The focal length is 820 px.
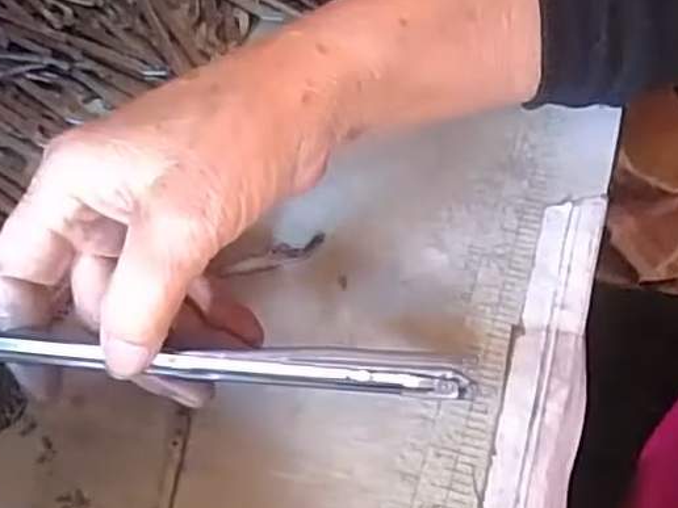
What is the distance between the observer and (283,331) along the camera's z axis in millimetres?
291

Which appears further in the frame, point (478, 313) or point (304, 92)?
point (478, 313)

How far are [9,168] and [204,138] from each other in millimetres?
143

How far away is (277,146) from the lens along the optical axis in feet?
0.773

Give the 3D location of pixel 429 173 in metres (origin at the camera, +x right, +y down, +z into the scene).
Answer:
(0.035, -0.031, 0.322)

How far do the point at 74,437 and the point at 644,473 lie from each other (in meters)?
0.233

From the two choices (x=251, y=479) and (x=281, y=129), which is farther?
(x=251, y=479)

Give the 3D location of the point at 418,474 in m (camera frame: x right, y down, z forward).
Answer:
(0.026, 0.073, 0.264)

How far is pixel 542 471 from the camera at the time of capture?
10.20 inches

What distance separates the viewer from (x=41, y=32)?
36.6 centimetres

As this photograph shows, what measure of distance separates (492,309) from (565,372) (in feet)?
0.113

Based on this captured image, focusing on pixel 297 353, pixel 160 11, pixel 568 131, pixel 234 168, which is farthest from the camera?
pixel 160 11

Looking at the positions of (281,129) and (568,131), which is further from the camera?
(568,131)

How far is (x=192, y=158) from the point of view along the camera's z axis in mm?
231

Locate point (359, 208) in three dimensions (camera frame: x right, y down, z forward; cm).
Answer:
(0.8, -1.7, 31.5)

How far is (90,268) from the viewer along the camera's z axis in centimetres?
26.1

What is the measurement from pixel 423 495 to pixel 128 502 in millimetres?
97

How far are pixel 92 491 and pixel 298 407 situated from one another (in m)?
0.074

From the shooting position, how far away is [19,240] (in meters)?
0.246

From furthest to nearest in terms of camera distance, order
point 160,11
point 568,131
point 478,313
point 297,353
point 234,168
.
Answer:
point 160,11, point 568,131, point 478,313, point 297,353, point 234,168

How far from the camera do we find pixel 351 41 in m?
0.251

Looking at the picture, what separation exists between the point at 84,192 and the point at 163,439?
0.088 metres

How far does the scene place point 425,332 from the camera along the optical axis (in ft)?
0.951
